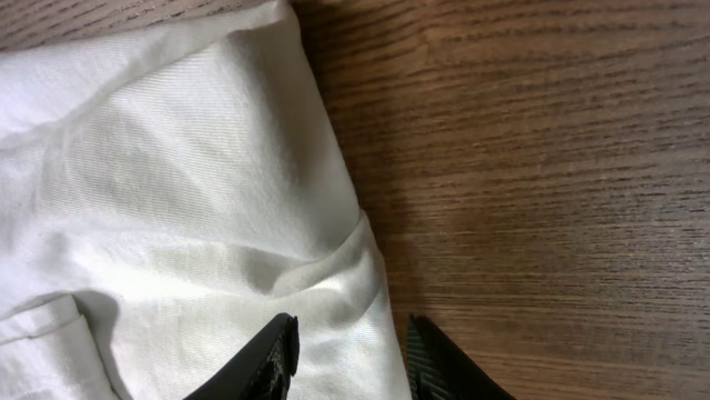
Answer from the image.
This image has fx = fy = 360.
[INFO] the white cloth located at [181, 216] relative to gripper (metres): left 0.06; up 0.01; forward 0.04
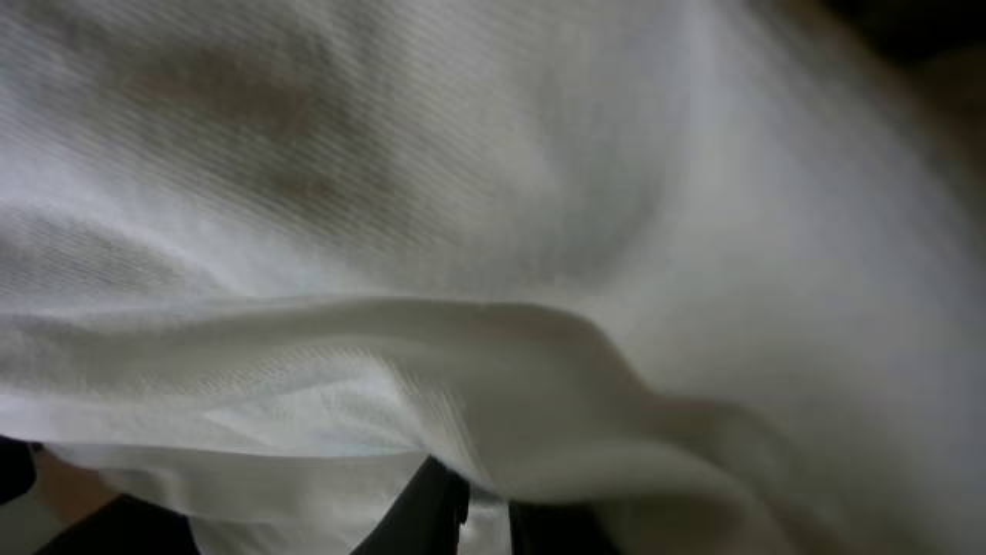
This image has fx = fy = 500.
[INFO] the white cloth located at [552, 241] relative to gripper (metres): right 0.01; up 0.04; back 0.00
